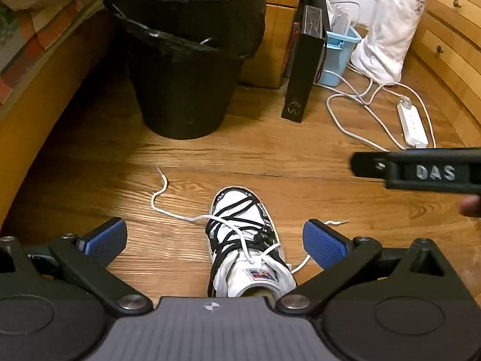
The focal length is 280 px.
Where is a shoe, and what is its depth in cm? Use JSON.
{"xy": [240, 246], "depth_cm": 33.0}
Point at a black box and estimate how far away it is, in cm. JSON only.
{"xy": [304, 51], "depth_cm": 54.3}
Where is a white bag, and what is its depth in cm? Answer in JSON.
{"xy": [394, 22], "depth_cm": 72.5}
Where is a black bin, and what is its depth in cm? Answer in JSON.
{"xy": [181, 59], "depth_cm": 40.2}
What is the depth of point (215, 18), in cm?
36.9
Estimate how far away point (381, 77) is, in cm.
85.1
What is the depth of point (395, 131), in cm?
68.7
